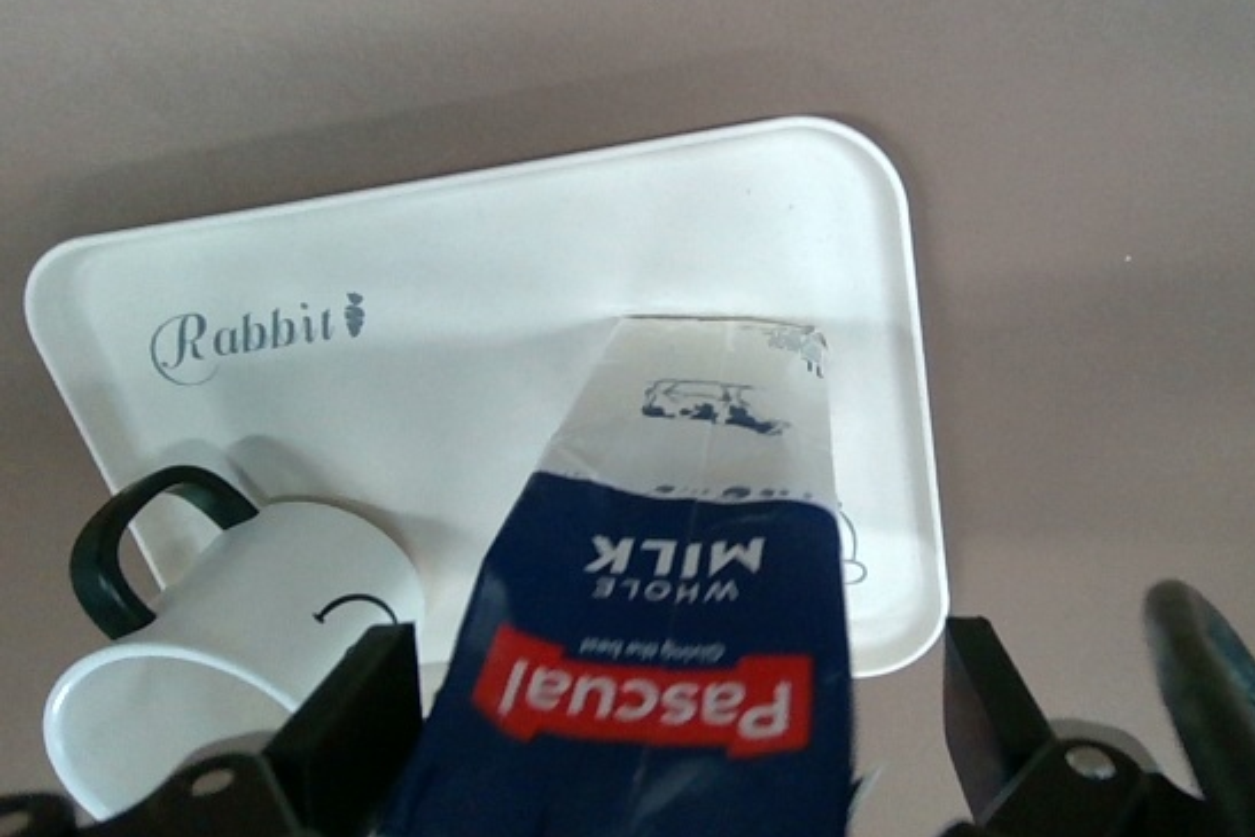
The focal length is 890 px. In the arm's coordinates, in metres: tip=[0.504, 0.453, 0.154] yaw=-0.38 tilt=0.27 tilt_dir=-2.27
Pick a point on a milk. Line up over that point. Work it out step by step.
Milk: pixel (655, 654)
Spot straight below the gripper: (731, 372)
Gap right in the image ≈ -0.002 m
Gap up in the image ≈ 0.008 m (measured in the arm's xy plane; from this camera angle, the point appears below the landing spot)
Image right, in the arm's axes = (cos(yaw), sin(yaw)) = (cos(-0.38), sin(-0.38)) = (0.929, -0.371)
Image up, in the arm's axes = (-sin(yaw), cos(yaw)) = (0.371, 0.929)
Move = gap right * image right + gap up * image up = -0.002 * (0.929, -0.371) + 0.008 * (0.371, 0.929) = (0.001, 0.008) m
Goal = tip + move = (0.504, 0.453) + (0.001, 0.008) = (0.505, 0.461) m
Length of the move = sqrt(0.001^2 + 0.008^2) = 0.008 m
Lined up before moving (within 0.02 m)? 0.008 < 0.02, so yes
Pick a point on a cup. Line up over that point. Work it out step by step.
Cup: pixel (255, 618)
Spot straight below the gripper: (731, 372)
Gap right in the image ≈ -0.148 m
Gap up in the image ≈ -0.073 m
Image right, in the arm's axes = (cos(yaw), sin(yaw)) = (cos(-0.38), sin(-0.38)) = (0.929, -0.371)
Image up, in the arm's axes = (-sin(yaw), cos(yaw)) = (0.371, 0.929)
Move = gap right * image right + gap up * image up = -0.148 * (0.929, -0.371) + (-0.073) * (0.371, 0.929) = (-0.165, -0.013) m
Goal = tip + move = (0.504, 0.453) + (-0.165, -0.013) = (0.339, 0.440) m
Length of the move = sqrt((-0.165)^2 + (-0.013)^2) = 0.166 m
Lined up before moving (within 0.02 m)? 0.166 >= 0.02, so no
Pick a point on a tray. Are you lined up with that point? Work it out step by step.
Tray: pixel (462, 264)
Spot straight below the gripper: (731, 372)
Gap right in the image ≈ -0.094 m
Gap up in the image ≈ 0.022 m
Image right, in the arm's axes = (cos(yaw), sin(yaw)) = (cos(-0.38), sin(-0.38)) = (0.929, -0.371)
Image up, in the arm's axes = (-sin(yaw), cos(yaw)) = (0.371, 0.929)
Move = gap right * image right + gap up * image up = -0.094 * (0.929, -0.371) + 0.022 * (0.371, 0.929) = (-0.079, 0.055) m
Goal = tip + move = (0.504, 0.453) + (-0.079, 0.055) = (0.425, 0.508) m
Length of the move = sqrt((-0.079)^2 + 0.055^2) = 0.096 m
Lined up (within 0.02 m)? 0.096 >= 0.02, so no
